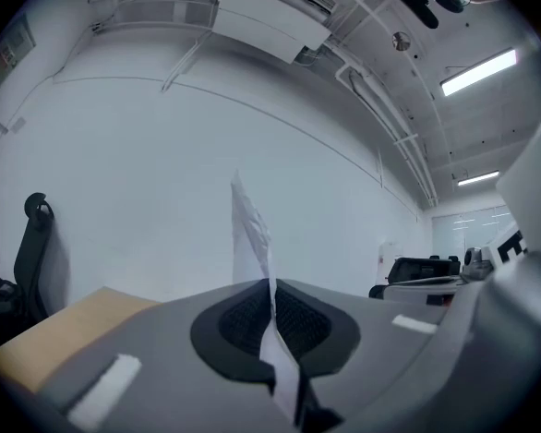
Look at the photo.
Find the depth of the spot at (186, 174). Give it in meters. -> 0.664 meters from the camera.
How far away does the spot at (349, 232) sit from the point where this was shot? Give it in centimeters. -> About 119.3 centimeters.
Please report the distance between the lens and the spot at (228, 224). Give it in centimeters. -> I'd say 74.8 centimeters.
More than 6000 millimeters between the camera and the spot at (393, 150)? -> no
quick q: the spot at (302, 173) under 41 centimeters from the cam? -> no
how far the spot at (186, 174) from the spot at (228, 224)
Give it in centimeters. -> Approximately 36.2 centimeters.
